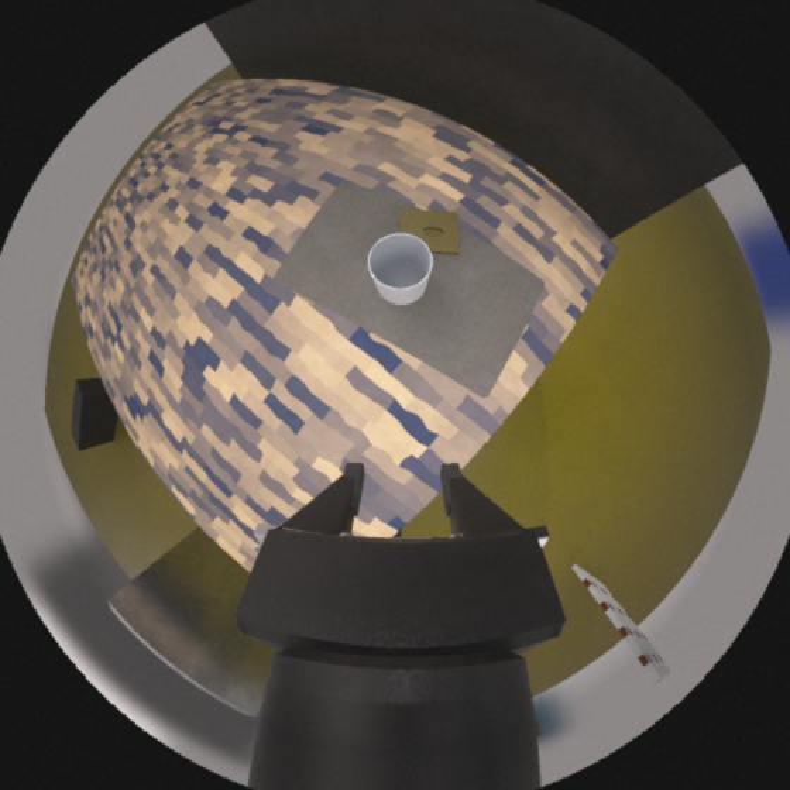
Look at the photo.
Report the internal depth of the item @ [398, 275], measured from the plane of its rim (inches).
Approximately 3.0 in
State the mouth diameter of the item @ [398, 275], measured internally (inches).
Approximately 2.9 in
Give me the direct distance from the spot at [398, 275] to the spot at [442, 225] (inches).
Approximately 4.5 in
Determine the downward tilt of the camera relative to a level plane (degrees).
Approximately 84 degrees
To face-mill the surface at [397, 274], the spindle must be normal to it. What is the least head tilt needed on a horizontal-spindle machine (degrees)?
Approximately 90 degrees
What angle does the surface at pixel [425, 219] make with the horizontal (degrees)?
Approximately 1 degree
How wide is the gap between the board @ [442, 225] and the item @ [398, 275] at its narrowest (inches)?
Approximately 0.5 in
